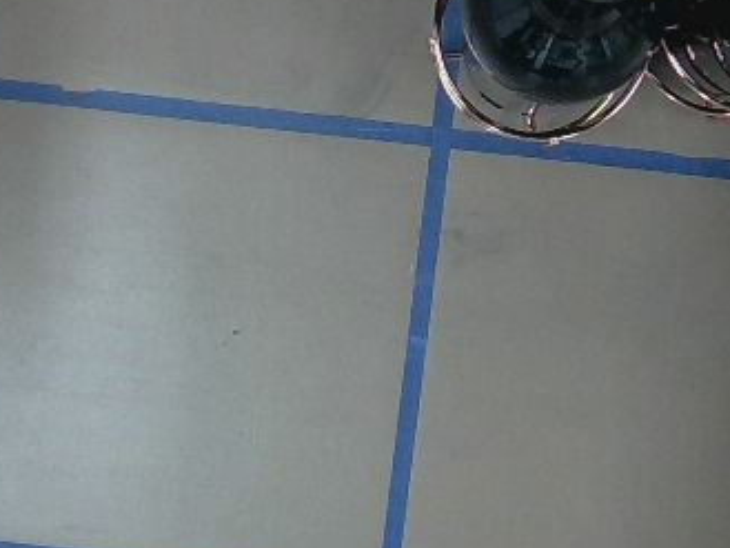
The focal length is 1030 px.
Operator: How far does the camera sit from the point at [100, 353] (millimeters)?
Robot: It's 537 mm away.
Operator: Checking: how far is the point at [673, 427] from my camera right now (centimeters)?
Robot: That's 51.5 cm.
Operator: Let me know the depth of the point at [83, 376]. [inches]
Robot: About 21.2 in.
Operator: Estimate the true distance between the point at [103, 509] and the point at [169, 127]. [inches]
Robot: Roughly 7.9 in in a straight line.
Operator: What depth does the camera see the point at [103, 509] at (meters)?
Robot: 0.548 m from the camera.
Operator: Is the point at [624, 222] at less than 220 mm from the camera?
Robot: No
